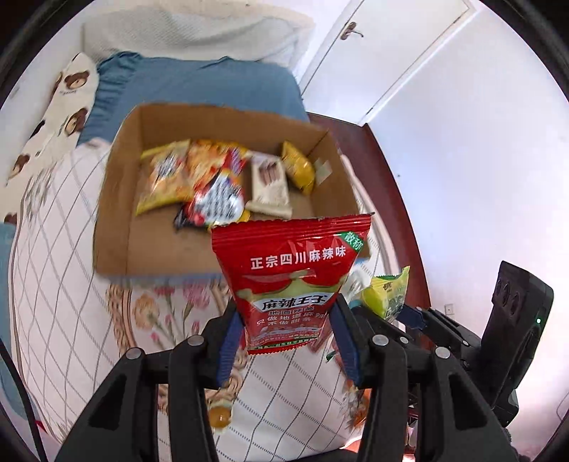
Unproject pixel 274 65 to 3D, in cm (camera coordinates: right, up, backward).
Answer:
(-8.9, 118.0, -112.7)

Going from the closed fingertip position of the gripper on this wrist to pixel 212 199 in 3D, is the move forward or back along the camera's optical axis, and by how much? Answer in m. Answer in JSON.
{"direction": "forward", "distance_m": 0.174}

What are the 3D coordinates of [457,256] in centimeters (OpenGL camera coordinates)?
(134.8, -12.0, -134.6)

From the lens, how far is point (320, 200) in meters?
0.396

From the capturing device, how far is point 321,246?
0.076 metres

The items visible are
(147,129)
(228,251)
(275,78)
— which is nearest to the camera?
(228,251)

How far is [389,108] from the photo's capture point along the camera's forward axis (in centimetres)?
169.4

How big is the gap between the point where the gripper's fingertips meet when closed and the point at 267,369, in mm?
237

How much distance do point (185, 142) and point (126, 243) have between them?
187 millimetres

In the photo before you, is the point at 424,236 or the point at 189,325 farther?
the point at 424,236

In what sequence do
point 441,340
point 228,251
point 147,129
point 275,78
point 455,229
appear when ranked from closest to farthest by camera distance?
point 228,251
point 441,340
point 147,129
point 275,78
point 455,229

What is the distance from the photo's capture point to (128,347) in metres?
0.230

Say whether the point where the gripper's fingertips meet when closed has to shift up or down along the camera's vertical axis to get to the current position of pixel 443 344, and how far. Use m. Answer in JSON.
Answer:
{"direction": "down", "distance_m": 0.059}

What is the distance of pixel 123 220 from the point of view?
23.7 cm

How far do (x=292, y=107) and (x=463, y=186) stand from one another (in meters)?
1.349

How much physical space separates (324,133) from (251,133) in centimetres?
13.5

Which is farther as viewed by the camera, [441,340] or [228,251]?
[441,340]

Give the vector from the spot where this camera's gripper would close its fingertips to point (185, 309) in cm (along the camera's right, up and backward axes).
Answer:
(-14.6, -6.4, -15.1)

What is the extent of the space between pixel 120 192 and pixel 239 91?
102.6cm

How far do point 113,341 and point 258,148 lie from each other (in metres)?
0.409

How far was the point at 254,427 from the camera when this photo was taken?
266mm

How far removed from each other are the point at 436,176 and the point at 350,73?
3.667ft

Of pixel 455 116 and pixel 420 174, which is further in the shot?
pixel 420 174

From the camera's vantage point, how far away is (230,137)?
33.7 cm

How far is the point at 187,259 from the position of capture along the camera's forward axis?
0.288 metres

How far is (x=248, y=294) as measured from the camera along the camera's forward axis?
83mm

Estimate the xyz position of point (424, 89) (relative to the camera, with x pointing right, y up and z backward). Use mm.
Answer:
(1189, 1316, -1273)
